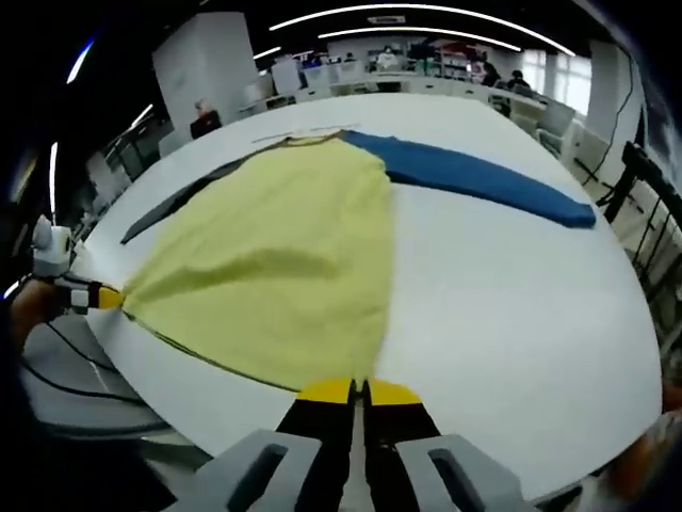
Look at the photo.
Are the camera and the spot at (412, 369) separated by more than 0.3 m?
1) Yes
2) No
2)
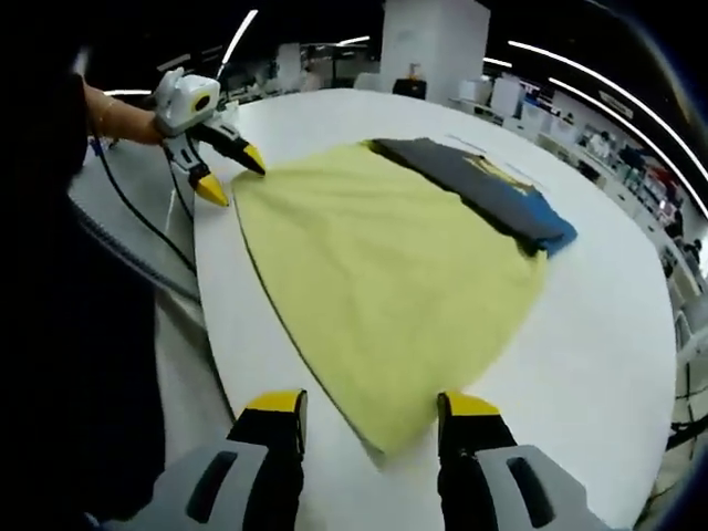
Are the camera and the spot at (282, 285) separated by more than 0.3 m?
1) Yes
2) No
2)
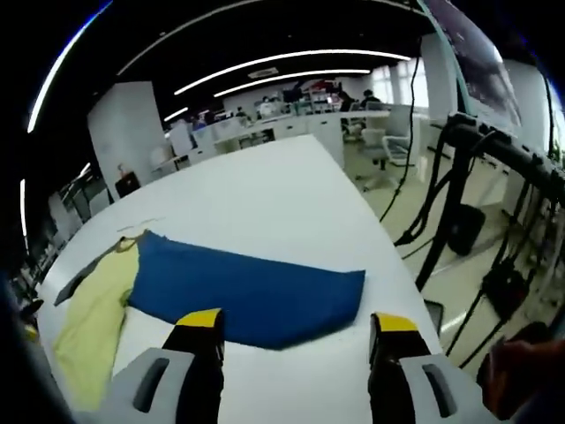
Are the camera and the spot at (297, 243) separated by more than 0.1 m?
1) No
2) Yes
2)
